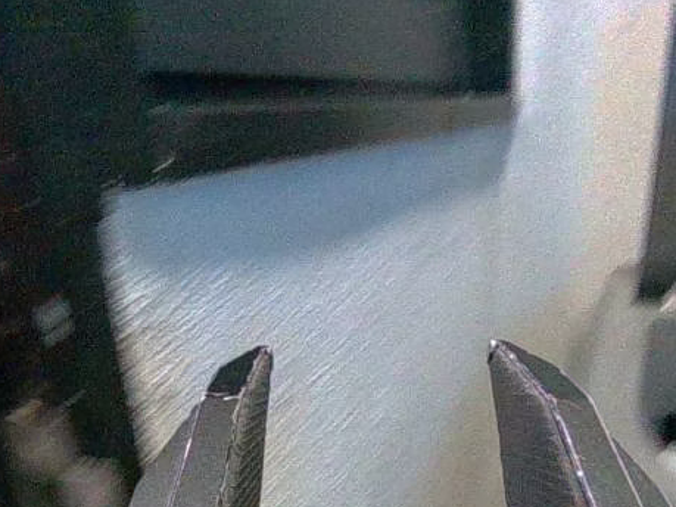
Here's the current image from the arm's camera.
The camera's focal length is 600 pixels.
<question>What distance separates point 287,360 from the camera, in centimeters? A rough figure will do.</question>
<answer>About 31 cm</answer>
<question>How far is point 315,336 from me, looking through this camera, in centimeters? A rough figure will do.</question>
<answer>About 34 cm</answer>
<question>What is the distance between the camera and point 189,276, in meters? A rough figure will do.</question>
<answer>About 0.24 m</answer>
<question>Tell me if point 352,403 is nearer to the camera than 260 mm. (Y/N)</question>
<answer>N</answer>
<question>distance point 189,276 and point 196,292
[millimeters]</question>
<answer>About 9 mm</answer>
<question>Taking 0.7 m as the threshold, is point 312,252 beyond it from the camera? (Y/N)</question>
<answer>N</answer>
